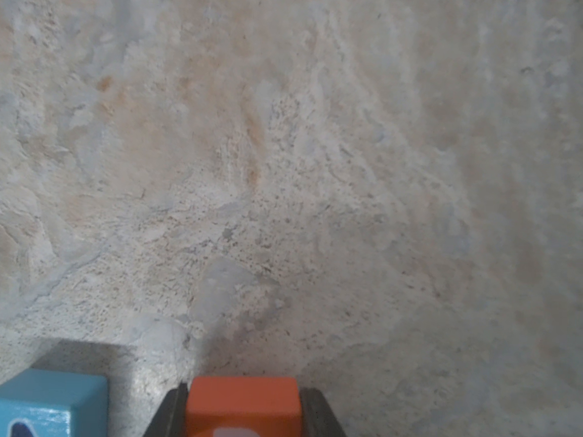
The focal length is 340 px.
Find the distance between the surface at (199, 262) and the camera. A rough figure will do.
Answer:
105 millimeters or so.
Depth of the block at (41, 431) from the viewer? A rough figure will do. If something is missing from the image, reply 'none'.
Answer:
Maybe 87 millimeters.
